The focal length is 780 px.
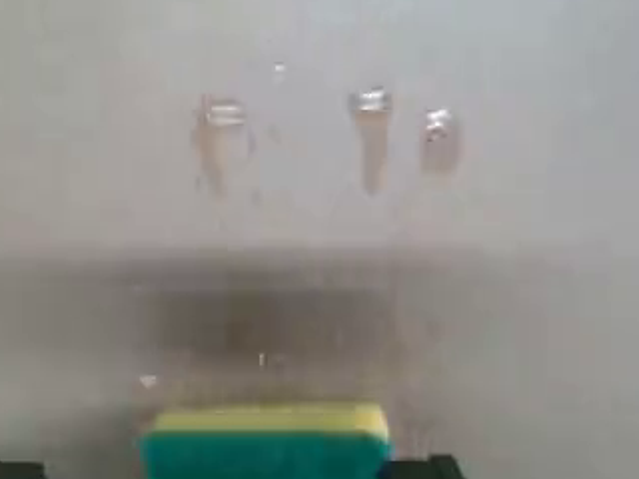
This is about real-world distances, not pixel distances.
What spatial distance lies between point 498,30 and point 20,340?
0.556 ft

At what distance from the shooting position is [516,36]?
0.727ft

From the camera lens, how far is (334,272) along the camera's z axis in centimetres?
23.1

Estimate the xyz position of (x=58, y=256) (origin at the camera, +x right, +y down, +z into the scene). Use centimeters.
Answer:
(-7.9, 0.5, 23.0)

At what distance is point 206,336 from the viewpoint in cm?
23.4

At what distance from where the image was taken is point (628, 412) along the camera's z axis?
23.7 centimetres

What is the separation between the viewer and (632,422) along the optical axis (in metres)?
0.238

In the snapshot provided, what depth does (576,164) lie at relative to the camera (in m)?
0.226

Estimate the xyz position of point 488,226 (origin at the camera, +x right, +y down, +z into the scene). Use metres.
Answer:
(0.049, -0.004, 0.229)

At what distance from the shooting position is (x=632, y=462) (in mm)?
239

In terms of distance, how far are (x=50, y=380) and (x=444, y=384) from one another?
4.76 inches

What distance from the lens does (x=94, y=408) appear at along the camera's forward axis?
237 millimetres

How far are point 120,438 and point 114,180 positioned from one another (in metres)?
0.081

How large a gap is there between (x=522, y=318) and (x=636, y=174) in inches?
2.06

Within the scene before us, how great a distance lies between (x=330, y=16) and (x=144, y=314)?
104mm

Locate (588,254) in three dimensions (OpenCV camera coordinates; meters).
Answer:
(0.078, 0.004, 0.230)

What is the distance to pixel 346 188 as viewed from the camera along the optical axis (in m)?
0.227

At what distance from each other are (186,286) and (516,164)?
0.103 m
